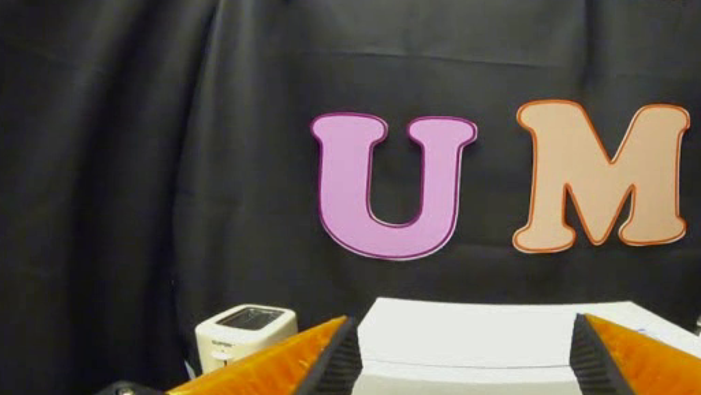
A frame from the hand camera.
Question: Camera-to-surface at x=310, y=77 range? Answer in cm. Leave out the unit.
Answer: 81.5

Question: Find the depth of the surface at x=612, y=114. Answer in cm. Leave out the unit.
Answer: 65.4

Question: how about the surface at x=282, y=56, is it farther than 50 centimetres from the camera
Yes or no?
Answer: yes

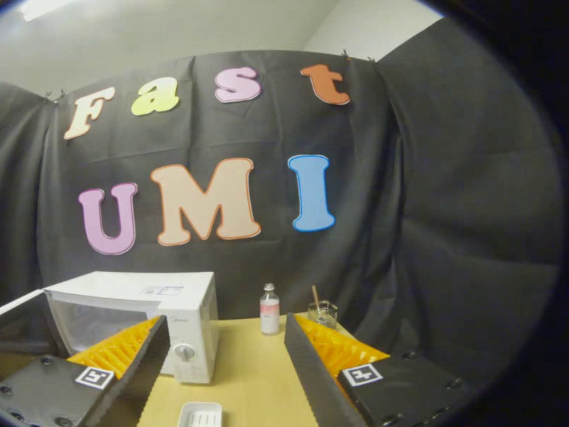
Question: Camera-to-surface at x=224, y=207 range? Answer in cm. Leave out the unit.
Answer: 74.4

Question: Find the depth of the surface at x=143, y=289. Answer in cm. Leave out the unit.
Answer: 41.2

Question: how about the surface at x=216, y=192, is it farther than 110 centimetres from the camera
Yes or no?
Answer: no

